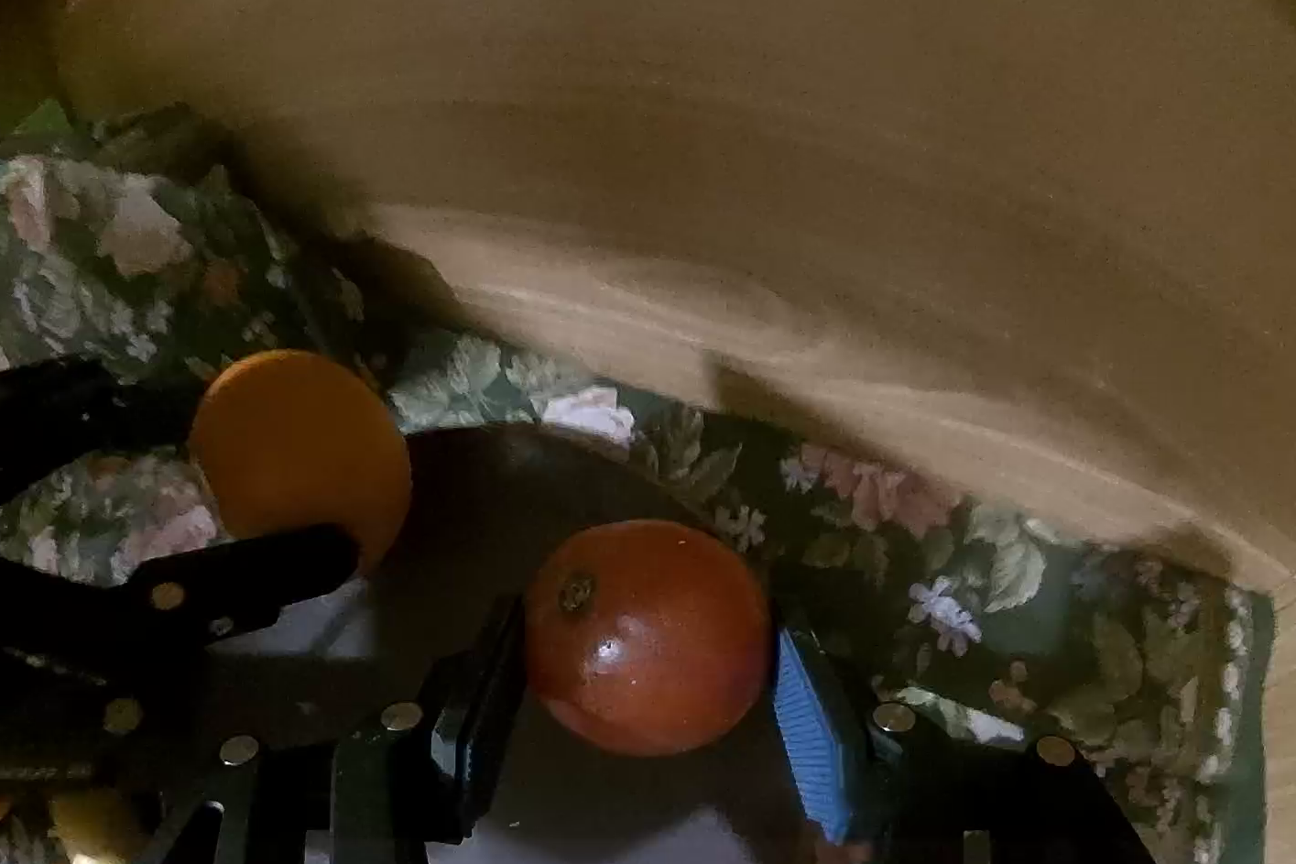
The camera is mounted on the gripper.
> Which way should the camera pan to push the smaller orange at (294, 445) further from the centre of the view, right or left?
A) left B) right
B
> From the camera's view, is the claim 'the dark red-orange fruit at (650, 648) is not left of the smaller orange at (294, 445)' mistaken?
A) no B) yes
A
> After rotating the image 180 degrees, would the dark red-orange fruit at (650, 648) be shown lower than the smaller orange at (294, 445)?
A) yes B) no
B
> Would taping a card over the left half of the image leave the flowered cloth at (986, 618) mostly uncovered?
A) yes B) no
A
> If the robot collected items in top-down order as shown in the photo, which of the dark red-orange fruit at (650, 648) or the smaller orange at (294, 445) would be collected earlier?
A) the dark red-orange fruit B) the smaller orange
B
